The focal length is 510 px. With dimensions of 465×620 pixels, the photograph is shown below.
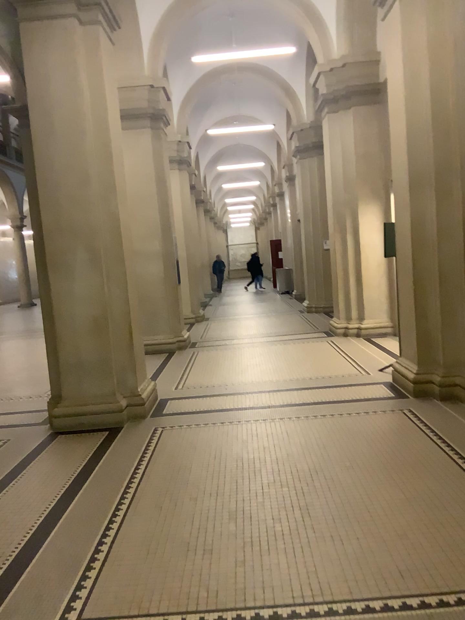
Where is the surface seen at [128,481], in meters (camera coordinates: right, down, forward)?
(-0.74, 1.28, 3.68)

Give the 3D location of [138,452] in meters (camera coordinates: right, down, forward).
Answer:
(-0.77, 1.24, 4.23)

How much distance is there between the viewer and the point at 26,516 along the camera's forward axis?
3.28m

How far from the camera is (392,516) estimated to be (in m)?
2.93

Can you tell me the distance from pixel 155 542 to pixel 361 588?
113 cm

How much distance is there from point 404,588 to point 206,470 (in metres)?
1.77

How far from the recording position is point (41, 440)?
15.3 ft

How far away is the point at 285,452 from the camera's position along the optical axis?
156 inches

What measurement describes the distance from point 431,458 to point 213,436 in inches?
70.6

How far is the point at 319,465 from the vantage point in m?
3.69

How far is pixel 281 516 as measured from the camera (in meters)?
3.02

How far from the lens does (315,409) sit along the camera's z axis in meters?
4.96

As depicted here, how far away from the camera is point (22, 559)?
277 cm

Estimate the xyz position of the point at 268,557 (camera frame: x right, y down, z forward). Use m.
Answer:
(0.19, 1.30, 2.62)

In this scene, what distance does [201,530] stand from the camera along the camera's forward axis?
115 inches
